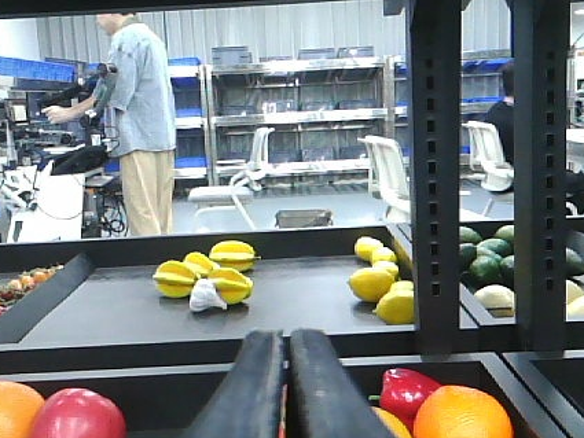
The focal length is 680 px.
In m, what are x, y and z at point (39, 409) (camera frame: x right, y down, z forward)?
(-0.264, 0.200, 0.716)

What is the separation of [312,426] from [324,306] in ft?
3.834

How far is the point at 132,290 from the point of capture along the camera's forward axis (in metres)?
1.424

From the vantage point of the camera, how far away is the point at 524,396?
71.0cm

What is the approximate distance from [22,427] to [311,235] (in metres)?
0.960

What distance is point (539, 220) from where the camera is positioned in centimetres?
81.0

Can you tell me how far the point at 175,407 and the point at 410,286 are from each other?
507 millimetres

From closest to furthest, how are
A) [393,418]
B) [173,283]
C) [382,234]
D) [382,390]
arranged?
1. [393,418]
2. [382,390]
3. [173,283]
4. [382,234]

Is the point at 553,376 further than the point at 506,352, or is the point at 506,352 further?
the point at 506,352

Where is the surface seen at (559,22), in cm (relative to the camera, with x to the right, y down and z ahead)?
(30.0, -22.0, 76.6)

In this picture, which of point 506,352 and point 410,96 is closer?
point 410,96

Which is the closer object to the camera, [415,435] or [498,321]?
[415,435]

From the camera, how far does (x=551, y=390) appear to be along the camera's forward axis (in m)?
0.723

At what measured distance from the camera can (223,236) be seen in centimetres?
157.2

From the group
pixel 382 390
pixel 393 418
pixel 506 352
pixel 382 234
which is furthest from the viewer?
pixel 382 234

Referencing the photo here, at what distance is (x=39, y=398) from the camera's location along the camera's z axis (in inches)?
29.75

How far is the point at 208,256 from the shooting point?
63.27 inches

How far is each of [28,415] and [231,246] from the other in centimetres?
80.5

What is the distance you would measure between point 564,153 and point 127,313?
824 millimetres

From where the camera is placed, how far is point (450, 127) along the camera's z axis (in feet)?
2.627

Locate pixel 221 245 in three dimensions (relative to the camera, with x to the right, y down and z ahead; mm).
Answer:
(-155, 60, 1514)

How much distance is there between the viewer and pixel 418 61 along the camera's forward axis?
0.786 m

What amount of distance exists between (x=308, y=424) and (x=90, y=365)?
88.6 centimetres
